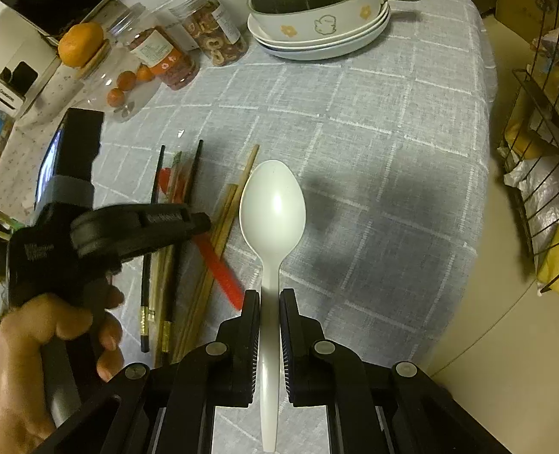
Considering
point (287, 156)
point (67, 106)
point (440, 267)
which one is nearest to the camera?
point (440, 267)

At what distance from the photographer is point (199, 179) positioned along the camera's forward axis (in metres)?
0.266

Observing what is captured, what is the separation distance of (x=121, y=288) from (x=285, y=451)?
0.253 metres

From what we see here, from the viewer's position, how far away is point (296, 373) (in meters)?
0.062

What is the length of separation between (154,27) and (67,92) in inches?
16.52

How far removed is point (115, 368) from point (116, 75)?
413mm

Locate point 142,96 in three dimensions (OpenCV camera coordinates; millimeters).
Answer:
(-226, -220, 358)

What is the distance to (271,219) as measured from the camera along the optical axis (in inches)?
5.59

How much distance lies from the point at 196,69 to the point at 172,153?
0.148m

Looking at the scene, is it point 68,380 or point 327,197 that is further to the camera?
point 327,197

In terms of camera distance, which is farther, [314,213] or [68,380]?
[314,213]

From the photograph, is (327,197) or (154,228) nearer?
(154,228)

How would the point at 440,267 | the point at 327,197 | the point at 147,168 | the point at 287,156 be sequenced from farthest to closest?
the point at 147,168 → the point at 287,156 → the point at 327,197 → the point at 440,267

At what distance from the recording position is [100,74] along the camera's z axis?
0.945ft

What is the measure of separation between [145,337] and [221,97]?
29.2cm

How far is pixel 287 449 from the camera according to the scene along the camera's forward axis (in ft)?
0.530

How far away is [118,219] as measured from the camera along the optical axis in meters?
0.108

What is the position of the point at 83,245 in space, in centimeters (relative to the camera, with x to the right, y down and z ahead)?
(-8.7, 0.8, 9.4)

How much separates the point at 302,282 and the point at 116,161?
33.9 centimetres

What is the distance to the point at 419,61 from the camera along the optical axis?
207 millimetres

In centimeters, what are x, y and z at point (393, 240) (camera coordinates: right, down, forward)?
(8.5, 1.0, 18.3)

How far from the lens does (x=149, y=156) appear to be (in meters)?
0.312

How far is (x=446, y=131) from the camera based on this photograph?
18.4 cm
